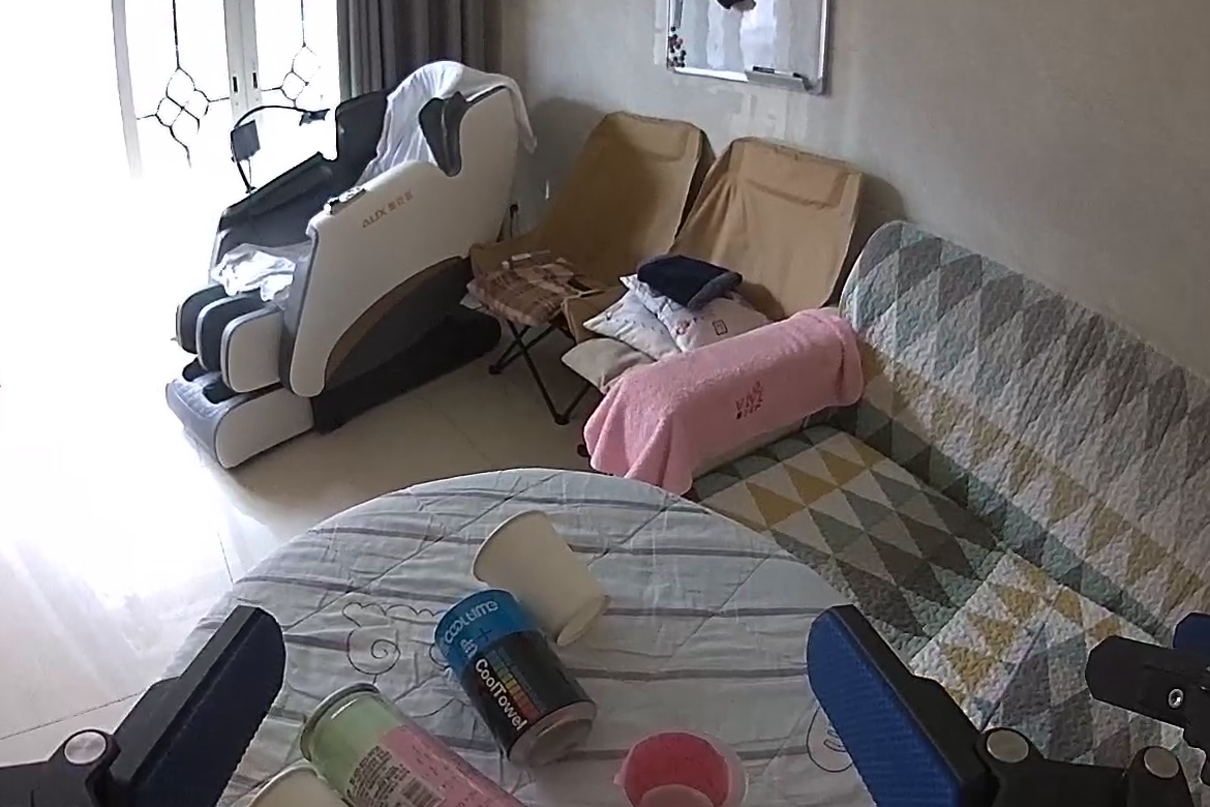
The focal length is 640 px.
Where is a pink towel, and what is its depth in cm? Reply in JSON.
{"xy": [720, 392], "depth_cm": 109.7}
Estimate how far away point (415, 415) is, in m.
2.060
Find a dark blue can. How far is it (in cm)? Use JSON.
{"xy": [516, 689], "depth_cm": 36.9}
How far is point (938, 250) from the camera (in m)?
1.173
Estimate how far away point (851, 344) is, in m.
1.254
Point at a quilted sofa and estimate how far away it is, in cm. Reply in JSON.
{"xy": [1072, 471], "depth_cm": 89.1}
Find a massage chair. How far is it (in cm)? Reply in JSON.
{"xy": [370, 263], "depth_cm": 176.5}
